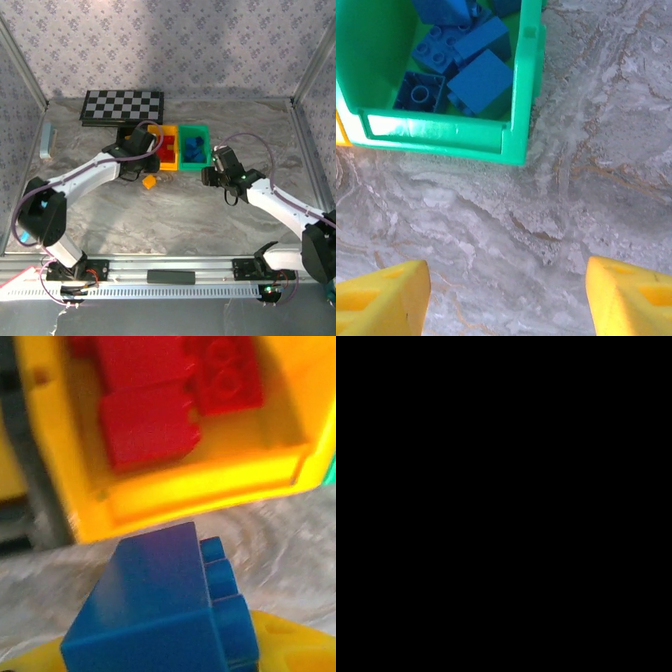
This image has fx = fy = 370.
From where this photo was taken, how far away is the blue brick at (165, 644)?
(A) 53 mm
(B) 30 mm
A
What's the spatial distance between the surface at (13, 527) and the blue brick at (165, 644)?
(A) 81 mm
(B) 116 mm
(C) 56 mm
B
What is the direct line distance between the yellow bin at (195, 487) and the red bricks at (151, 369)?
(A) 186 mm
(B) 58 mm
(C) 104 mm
B
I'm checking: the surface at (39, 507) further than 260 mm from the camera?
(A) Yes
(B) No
B
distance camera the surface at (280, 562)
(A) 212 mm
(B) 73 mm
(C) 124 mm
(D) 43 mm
A
